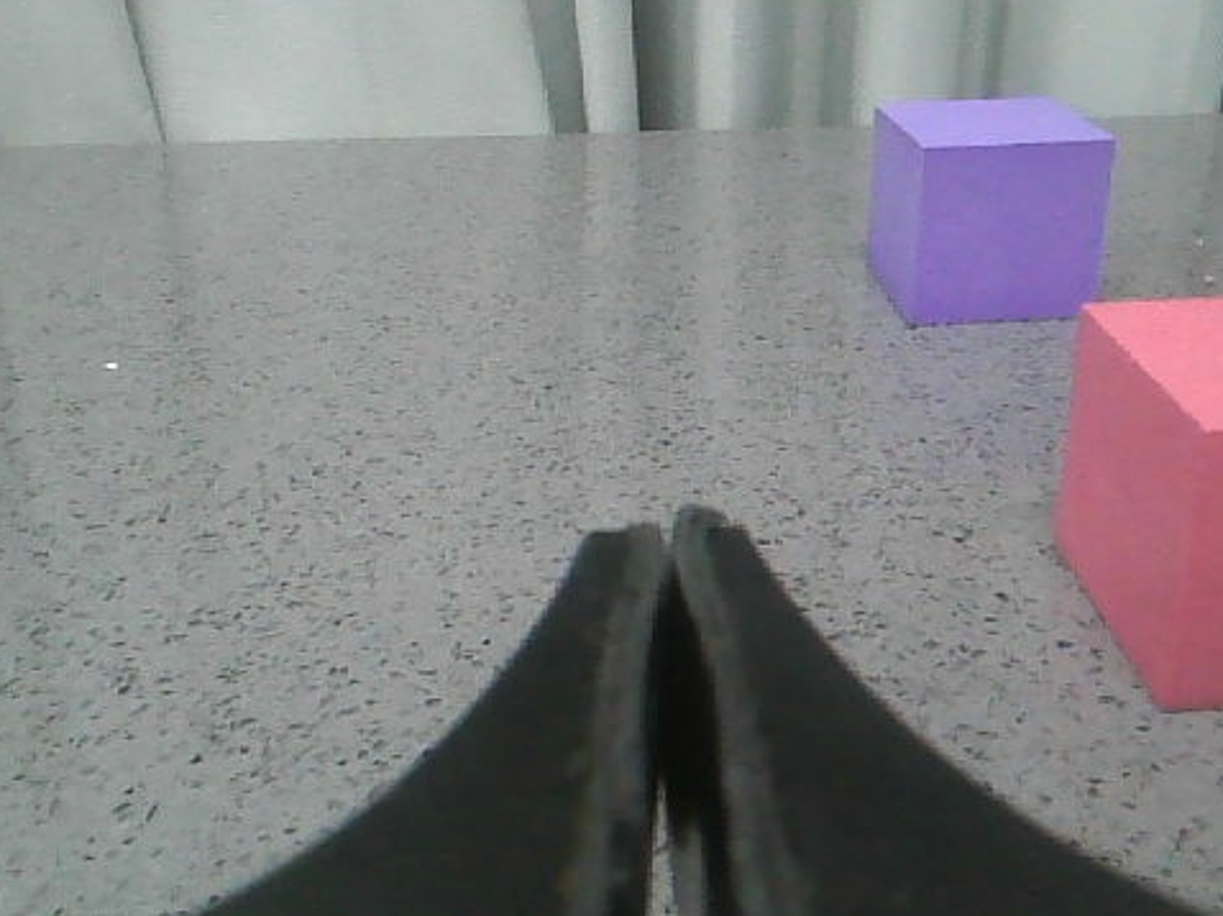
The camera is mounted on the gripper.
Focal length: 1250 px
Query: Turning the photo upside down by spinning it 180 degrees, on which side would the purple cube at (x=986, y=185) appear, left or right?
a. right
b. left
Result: b. left
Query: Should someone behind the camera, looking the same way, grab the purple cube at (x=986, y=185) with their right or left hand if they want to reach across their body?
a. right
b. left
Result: b. left
